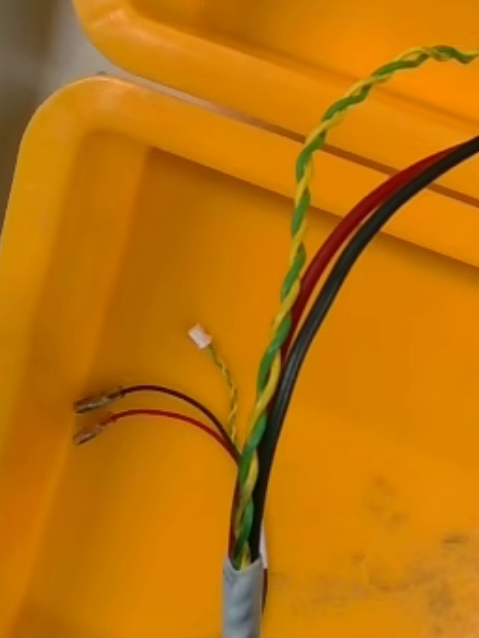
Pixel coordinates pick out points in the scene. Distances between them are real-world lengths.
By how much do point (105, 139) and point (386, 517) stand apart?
182 millimetres

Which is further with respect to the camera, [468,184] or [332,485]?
[332,485]

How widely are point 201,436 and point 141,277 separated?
2.71 inches

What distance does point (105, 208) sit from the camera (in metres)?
0.258

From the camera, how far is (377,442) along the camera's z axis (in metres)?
0.288

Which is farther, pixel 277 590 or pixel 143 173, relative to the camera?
pixel 277 590

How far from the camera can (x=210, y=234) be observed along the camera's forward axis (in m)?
0.277

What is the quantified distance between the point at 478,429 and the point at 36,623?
0.220m

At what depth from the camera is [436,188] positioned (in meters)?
0.198

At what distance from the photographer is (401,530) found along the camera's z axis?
296mm

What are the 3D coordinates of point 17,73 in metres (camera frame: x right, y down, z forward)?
(-0.084, -0.092, 0.277)

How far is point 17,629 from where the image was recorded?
0.344 m

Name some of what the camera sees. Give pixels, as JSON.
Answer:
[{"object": "cables", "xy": [298, 262]}]

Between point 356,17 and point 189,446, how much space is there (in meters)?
0.174

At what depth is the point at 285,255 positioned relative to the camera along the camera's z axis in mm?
274

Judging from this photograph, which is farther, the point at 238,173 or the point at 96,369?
the point at 96,369

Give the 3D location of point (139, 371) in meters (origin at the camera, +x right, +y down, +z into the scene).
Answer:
(-0.040, 0.021, 0.297)

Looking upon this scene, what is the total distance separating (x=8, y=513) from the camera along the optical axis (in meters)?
0.277
